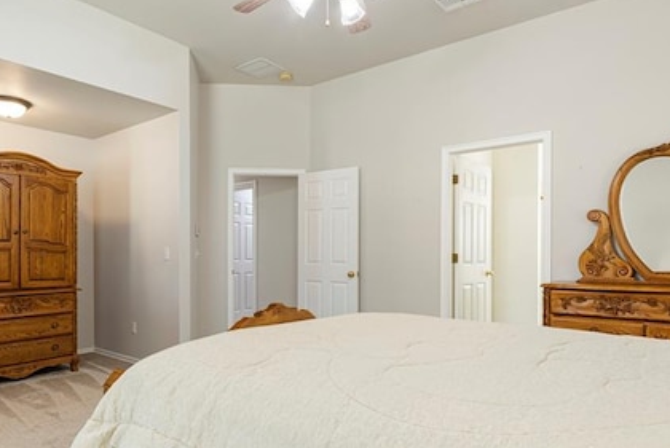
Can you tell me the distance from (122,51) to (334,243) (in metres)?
2.51

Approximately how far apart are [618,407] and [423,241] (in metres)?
3.39

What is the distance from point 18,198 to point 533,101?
4144 millimetres

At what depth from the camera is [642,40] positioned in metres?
3.47

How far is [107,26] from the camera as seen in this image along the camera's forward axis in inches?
137

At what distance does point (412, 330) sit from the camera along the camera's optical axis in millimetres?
1682

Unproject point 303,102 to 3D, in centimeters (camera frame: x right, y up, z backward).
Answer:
(-35, 127, -509)

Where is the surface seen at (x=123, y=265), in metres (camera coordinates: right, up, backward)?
(-2.14, -0.42, -4.54)

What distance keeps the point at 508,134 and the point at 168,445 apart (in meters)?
3.58

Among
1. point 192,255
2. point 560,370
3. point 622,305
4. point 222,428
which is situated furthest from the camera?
point 192,255

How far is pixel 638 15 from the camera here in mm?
3484

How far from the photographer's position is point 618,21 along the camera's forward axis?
355 centimetres

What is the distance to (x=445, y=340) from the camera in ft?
5.00

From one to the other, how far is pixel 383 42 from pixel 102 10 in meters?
2.21

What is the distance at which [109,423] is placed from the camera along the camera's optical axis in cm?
113

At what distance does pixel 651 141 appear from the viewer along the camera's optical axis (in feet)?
11.2

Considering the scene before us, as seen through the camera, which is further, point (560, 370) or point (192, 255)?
point (192, 255)

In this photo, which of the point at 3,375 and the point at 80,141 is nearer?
the point at 3,375

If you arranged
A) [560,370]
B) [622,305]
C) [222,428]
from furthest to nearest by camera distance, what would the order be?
[622,305] → [560,370] → [222,428]

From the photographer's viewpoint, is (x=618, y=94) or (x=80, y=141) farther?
(x=80, y=141)

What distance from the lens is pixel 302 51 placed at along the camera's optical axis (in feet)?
13.7

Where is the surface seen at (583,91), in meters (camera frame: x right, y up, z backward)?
(1.73, 0.92, -3.66)

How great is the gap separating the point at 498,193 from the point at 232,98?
304 cm
